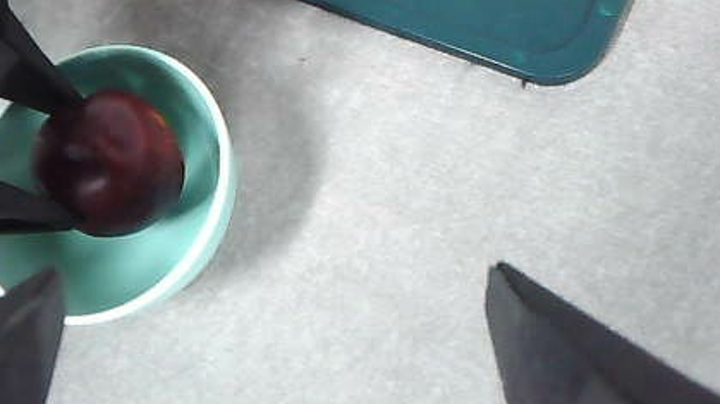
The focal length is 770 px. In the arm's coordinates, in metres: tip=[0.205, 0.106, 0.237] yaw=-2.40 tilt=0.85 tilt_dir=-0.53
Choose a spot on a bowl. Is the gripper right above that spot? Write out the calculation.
Bowl: at (114, 274)
Spot straight below the gripper: (441, 395)
Gap right in the picture ≈ -0.138 m
Gap up in the picture ≈ 0.051 m
Picture right, in the arm's axes = (cos(yaw), sin(yaw)) = (cos(-2.40), sin(-2.40)) = (-0.737, -0.675)
Picture up, in the arm's axes = (-sin(yaw), cos(yaw)) = (0.675, -0.737)
Move = gap right · picture right + gap up · picture up = -0.138 · (-0.737, -0.675) + 0.051 · (0.675, -0.737) = (0.136, 0.056) m
Target = tip + move = (0.205, 0.106) + (0.136, 0.056) = (0.341, 0.162) m
Length of the move = √(0.136² + 0.056²) = 0.147 m
Lined up (within 0.02 m)? 0.147 ≥ 0.02, so no
